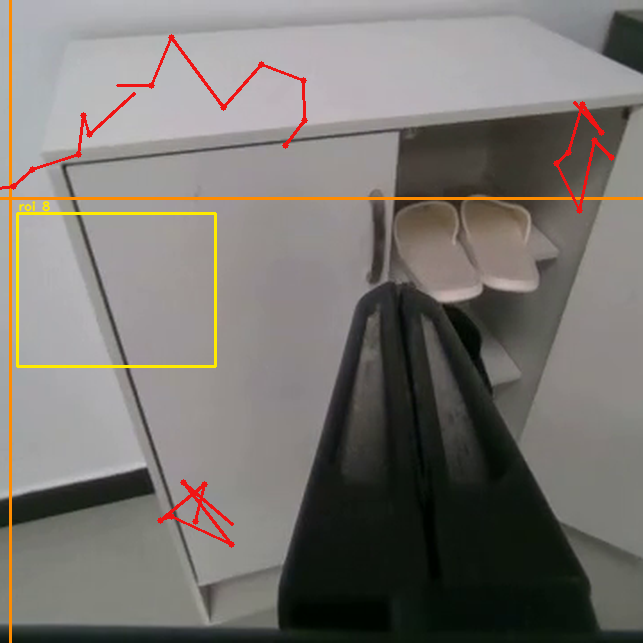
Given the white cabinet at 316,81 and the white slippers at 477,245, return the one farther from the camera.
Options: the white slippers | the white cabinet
the white slippers
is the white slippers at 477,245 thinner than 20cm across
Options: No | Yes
Yes
